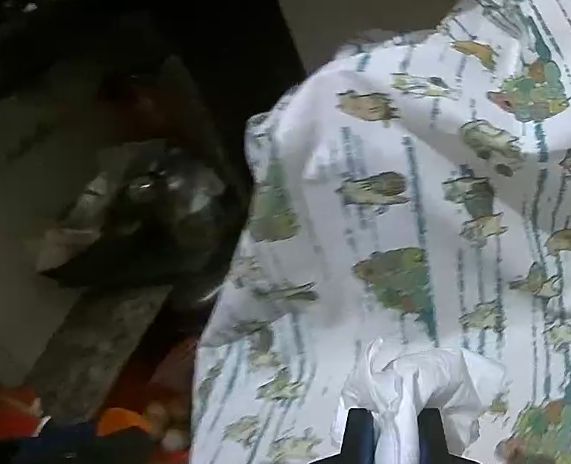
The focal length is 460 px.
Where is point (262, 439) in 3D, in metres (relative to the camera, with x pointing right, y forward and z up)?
(-0.029, 0.411, -0.196)

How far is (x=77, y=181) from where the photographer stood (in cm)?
90.9

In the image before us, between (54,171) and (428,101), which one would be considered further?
(54,171)

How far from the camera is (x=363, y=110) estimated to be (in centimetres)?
31.1

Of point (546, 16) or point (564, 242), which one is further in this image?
point (564, 242)

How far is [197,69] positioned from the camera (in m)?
0.601

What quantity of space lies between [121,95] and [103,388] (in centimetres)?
56.0

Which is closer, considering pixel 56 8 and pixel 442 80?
pixel 442 80

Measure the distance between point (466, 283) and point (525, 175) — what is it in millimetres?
117

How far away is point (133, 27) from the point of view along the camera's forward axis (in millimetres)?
793

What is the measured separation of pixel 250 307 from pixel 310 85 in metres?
0.216

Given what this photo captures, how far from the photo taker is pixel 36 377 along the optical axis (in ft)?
2.399

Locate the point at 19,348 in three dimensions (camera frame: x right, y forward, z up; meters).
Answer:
(-0.524, 0.758, -0.191)

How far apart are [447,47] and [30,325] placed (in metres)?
0.838

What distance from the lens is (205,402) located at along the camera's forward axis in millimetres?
470

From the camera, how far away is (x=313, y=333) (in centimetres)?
45.1

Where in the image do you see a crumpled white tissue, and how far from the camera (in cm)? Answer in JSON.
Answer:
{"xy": [416, 398], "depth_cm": 11.8}

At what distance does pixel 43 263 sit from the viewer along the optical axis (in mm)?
664
